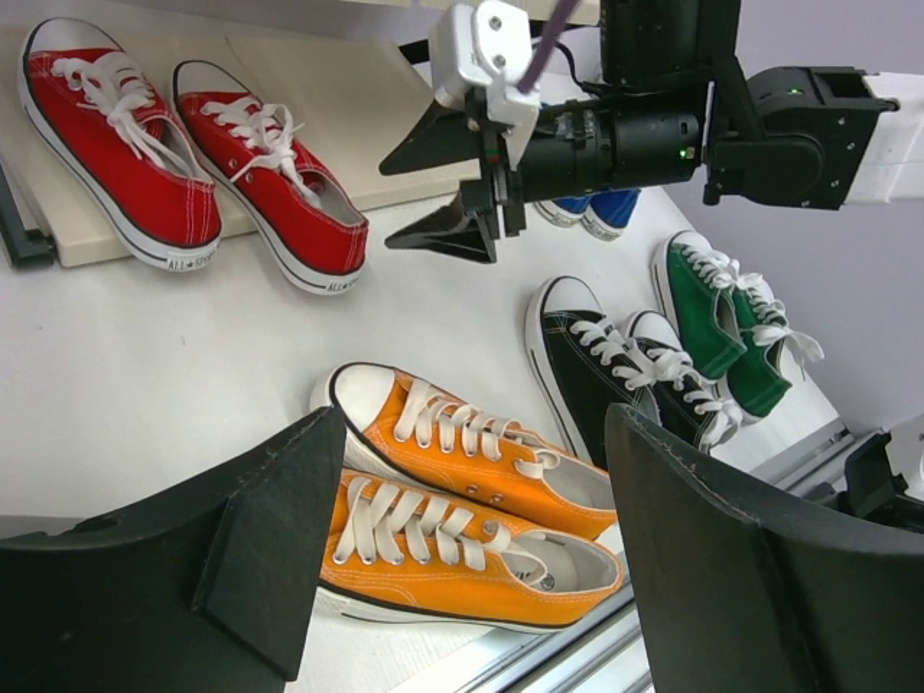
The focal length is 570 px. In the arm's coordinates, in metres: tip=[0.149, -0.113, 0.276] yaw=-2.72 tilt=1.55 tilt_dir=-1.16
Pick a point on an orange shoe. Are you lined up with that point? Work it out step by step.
Orange shoe: pixel (415, 555)
Where the gripper would land, going straight down: (288, 631)
Offset right in the picture ≈ 0.058 m
Offset up in the picture ≈ 0.036 m
Picture right, in the arm's axes = (cos(yaw), sin(yaw)) = (cos(-2.72), sin(-2.72)) = (-0.912, -0.409)
Picture up, in the arm's axes = (-sin(yaw), cos(yaw)) = (0.409, -0.912)
Move = offset right * picture right + offset up * picture up = 0.058 * (-0.912, -0.409) + 0.036 * (0.409, -0.912) = (-0.038, -0.057) m
Target = tip + move = (0.149, -0.113) + (-0.038, -0.057) = (0.111, -0.170) m
Length of the move = sqrt((-0.038)^2 + (-0.057)^2) = 0.069 m
Lined up (within 0.02 m)? 0.069 >= 0.02, so no
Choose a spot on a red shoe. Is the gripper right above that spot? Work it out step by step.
Red shoe: pixel (88, 100)
Where the gripper would land, going straight down: (288, 631)
Offset right in the picture ≈ -0.223 m
Offset up in the picture ≈ 0.310 m
Picture right, in the arm's axes = (cos(yaw), sin(yaw)) = (cos(-2.72), sin(-2.72)) = (-0.912, -0.409)
Picture up, in the arm's axes = (-sin(yaw), cos(yaw)) = (0.409, -0.912)
Move = offset right * picture right + offset up * picture up = -0.223 * (-0.912, -0.409) + 0.310 * (0.409, -0.912) = (0.330, -0.192) m
Target = tip + move = (0.149, -0.113) + (0.330, -0.192) = (0.479, -0.305) m
Length of the move = sqrt(0.330^2 + (-0.192)^2) = 0.382 m
Lined up (within 0.02 m)? 0.382 >= 0.02, so no
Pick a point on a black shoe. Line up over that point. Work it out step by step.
Black shoe: pixel (585, 371)
Where the gripper would land, going straight down: (288, 631)
Offset right in the picture ≈ 0.212 m
Offset up in the picture ≈ 0.227 m
Picture right, in the arm's axes = (cos(yaw), sin(yaw)) = (cos(-2.72), sin(-2.72)) = (-0.912, -0.409)
Picture up, in the arm's axes = (-sin(yaw), cos(yaw)) = (0.409, -0.912)
Move = offset right * picture right + offset up * picture up = 0.212 * (-0.912, -0.409) + 0.227 * (0.409, -0.912) = (-0.101, -0.294) m
Target = tip + move = (0.149, -0.113) + (-0.101, -0.294) = (0.048, -0.407) m
Length of the move = sqrt((-0.101)^2 + (-0.294)^2) = 0.311 m
Lined up to begin with (within 0.02 m)? 0.311 >= 0.02, so no
